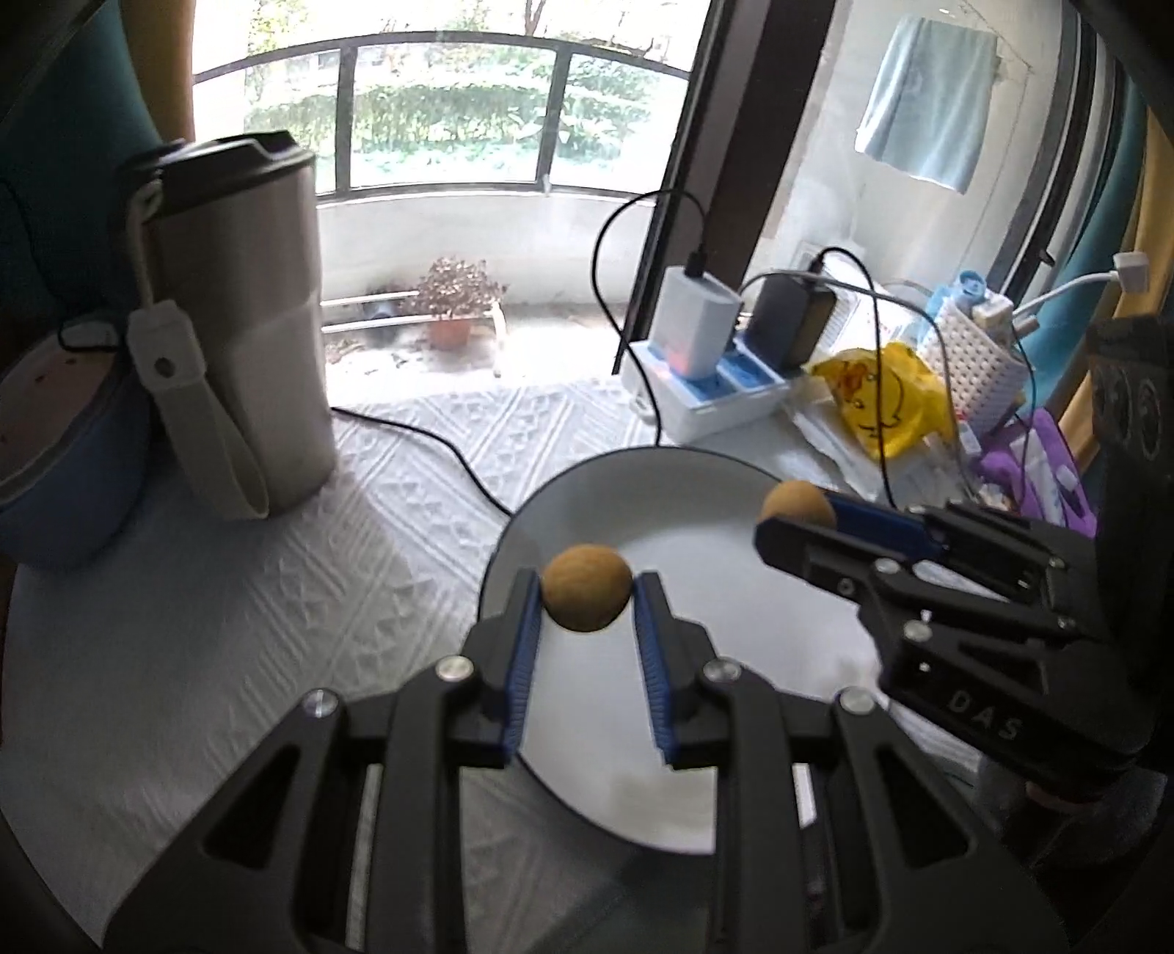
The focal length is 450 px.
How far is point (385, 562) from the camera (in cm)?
18.0
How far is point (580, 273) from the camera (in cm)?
168.7
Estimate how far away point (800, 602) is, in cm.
19.4
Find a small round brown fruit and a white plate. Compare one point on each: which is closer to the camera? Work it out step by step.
Small round brown fruit: pixel (588, 577), depth ≈ 11.0 cm
White plate: pixel (679, 511), depth ≈ 21.3 cm
Depths: 11.0 < 21.3
Closer to the camera: small round brown fruit
